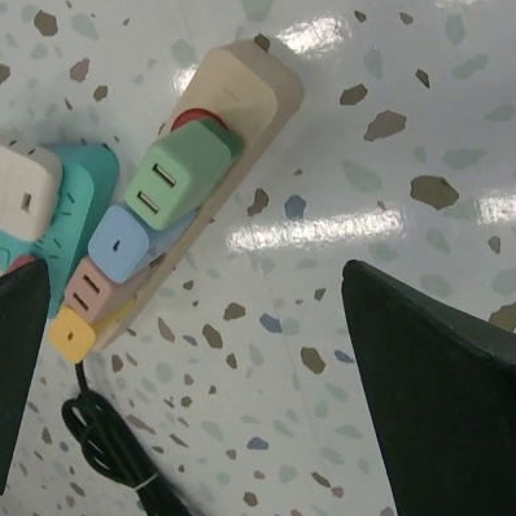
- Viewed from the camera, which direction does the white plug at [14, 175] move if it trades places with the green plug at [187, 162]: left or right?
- Right.
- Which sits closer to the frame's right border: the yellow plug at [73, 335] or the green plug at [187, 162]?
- The green plug.
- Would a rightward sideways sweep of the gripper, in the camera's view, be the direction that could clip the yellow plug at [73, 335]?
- No.
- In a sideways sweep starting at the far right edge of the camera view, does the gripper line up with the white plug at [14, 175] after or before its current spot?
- After.
